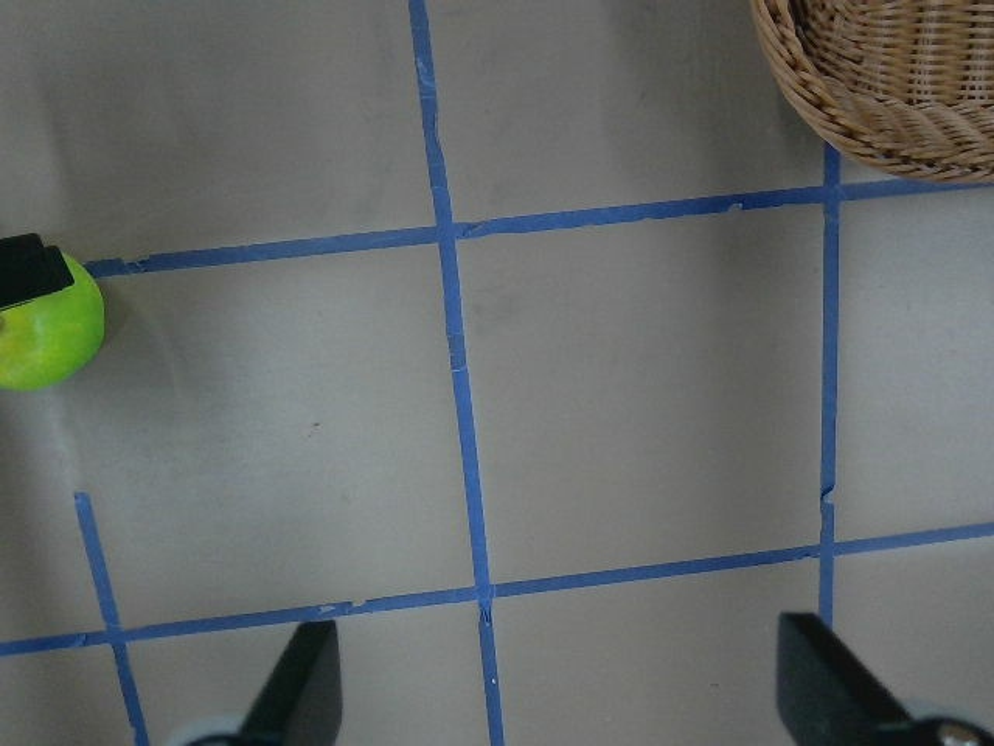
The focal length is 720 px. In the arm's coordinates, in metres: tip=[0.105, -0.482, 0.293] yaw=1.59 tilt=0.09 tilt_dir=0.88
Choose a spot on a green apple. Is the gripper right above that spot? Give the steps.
Green apple: pixel (53, 333)
Where the gripper would land: (492, 392)
Error right in the image ≈ -0.230 m
Error up in the image ≈ 0.049 m
Image right, in the arm's axes = (cos(yaw), sin(yaw)) = (cos(1.59), sin(1.59)) = (-0.019, 1.000)
Image up, in the arm's axes = (-sin(yaw), cos(yaw)) = (-1.000, -0.019)
Move = error right × image right + error up × image up = -0.230 × (-0.019, 1.000) + 0.049 × (-1.000, -0.019) = (-0.045, -0.231) m
Goal = tip + move = (0.105, -0.482) + (-0.045, -0.231) = (0.060, -0.713) m
Length of the move = √((-0.045)² + (-0.231)²) = 0.235 m
Lined up (within 0.02 m)? 0.235 ≥ 0.02, so no
